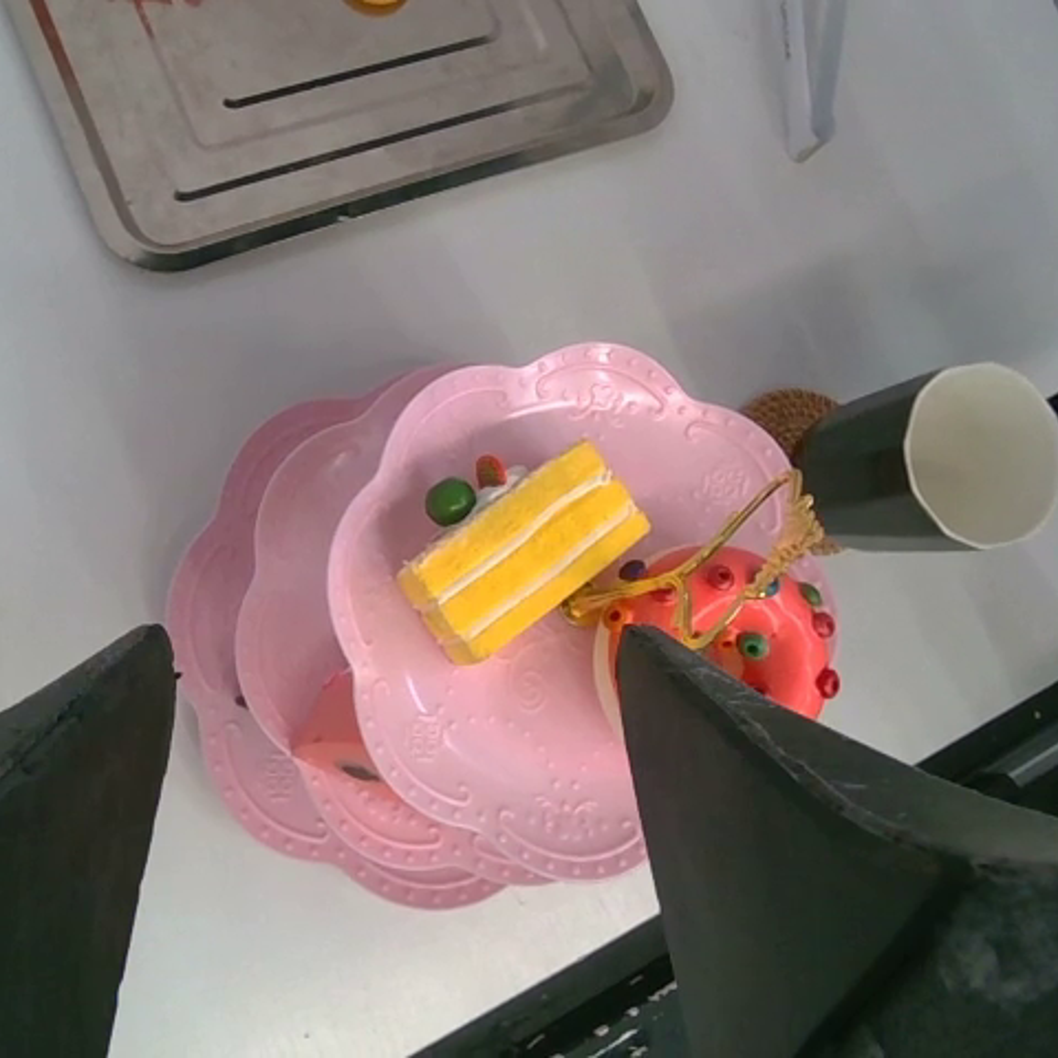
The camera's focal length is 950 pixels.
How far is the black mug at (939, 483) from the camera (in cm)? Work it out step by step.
True size ≈ 7.7 cm
Edge pixels: (906, 383), (962, 550)
Size in the image = √((962 − 906)² + (550 − 383)²) = 176 px
Distance = focal length × true size ÷ size in the image = 950 × 7.7 ÷ 176 = 41.6 cm
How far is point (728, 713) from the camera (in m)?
0.104
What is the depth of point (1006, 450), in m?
0.422
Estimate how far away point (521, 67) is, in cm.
55.8
